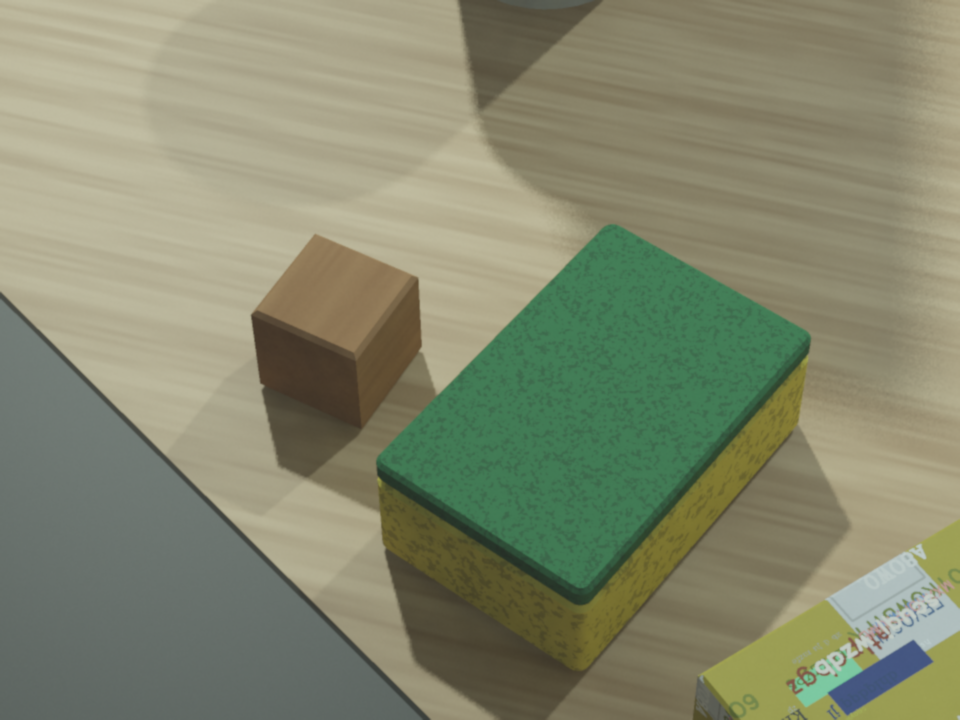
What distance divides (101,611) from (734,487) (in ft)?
0.466

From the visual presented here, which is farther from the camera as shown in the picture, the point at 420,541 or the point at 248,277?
the point at 248,277

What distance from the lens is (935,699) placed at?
473mm

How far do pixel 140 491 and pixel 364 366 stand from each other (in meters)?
0.057

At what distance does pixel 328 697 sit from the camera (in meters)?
0.500

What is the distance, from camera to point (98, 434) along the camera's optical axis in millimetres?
543

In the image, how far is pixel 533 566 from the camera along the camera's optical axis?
49.6cm

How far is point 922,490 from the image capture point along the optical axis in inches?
21.47

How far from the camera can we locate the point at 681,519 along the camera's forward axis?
20.39 inches

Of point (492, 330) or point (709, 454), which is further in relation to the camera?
point (492, 330)

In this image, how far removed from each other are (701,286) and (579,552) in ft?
0.252

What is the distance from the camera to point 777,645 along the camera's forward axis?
48.1 centimetres

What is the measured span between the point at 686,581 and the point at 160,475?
11.9 centimetres

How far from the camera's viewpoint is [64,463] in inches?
21.19

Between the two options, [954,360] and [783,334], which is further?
[954,360]

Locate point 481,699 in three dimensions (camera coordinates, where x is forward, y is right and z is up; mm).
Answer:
(513, 0, -72)

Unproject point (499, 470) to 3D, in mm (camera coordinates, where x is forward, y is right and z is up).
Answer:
(510, 4, -23)
